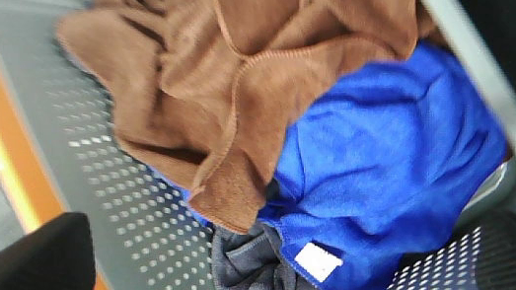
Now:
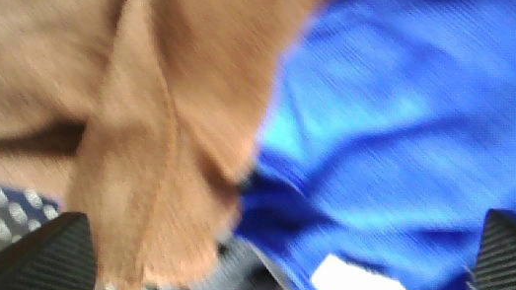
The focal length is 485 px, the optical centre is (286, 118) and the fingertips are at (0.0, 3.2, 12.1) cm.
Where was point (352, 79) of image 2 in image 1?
[327, 142]
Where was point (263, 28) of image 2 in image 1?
[283, 106]
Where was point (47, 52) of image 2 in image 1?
[192, 112]
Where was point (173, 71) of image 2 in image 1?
[243, 117]
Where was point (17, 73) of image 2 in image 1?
[176, 119]
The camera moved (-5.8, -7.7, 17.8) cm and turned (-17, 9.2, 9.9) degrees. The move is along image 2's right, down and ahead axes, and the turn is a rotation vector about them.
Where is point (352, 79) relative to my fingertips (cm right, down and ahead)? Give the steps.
Match in image 1: (327, 142)
Lens distortion: small
Without the rotation = (327, 142) rotated by (17, -9.2, -9.9) degrees = (240, -5)
Disparity in x = 240 - 352 = -112 px
Pixels from centre = 240 - 286 = -46 px
Depth = (focal length * move right - pixels from centre * move ahead) / disparity = (485 * (-5.8) - (-46) * 17.8) / (-112) = (-2813 - (-818.8)) / (-112) = -1994.2 / (-112) = 17.8 cm
Right of the camera = (x - centre x) * depth / focal length = (352 - 286) * 17.8 / 485 = 2.4 cm
Down from the camera = (y - centre y) * depth / focal length = (79 - 118) * 17.8 / 485 = -1.4 cm
From the fingertips = (right, down, depth) - fingertips = (2.4, -1.4, 17.8) - (0.0, 3.2, 12.1) = (2.4, -4.6, 5.7) cm
Between the fingers? no
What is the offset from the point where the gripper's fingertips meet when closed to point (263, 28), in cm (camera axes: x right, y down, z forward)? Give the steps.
Match in image 1: (283, 106)
Lens distortion: small
Without the rotation = (283, 106) rotated by (17, -9.2, -9.9) degrees = (187, -37)
Disparity in x = 187 - 263 = -76 px
Pixels from centre = 187 - 286 = -99 px
Depth = (focal length * move right - pixels from centre * move ahead) / disparity = (485 * (-5.8) - (-99) * 17.8) / (-76) = (-2813 - (-1762.2)) / (-76) = -1050.8 / (-76) = 13.8 cm
Right of the camera = (x - centre x) * depth / focal length = (263 - 286) * 13.8 / 485 = -0.7 cm
Down from the camera = (y - centre y) * depth / focal length = (28 - 118) * 13.8 / 485 = -2.6 cm
From the fingertips = (right, down, depth) - fingertips = (-0.7, -2.6, 13.8) - (0.0, 3.2, 12.1) = (-0.7, -5.8, 1.7) cm
Between the fingers? no
